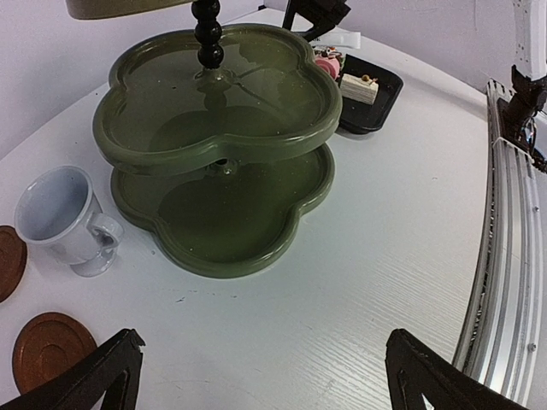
- distance camera to the spot at (25,243) (cm): 27.6
- distance from camera to the aluminium rail at (504,256) (cm): 29.2
- the spot at (134,370) or the spot at (320,159) farther away: spot at (320,159)
- the spot at (508,115) to the spot at (267,266) depth separation (cm): 19.2
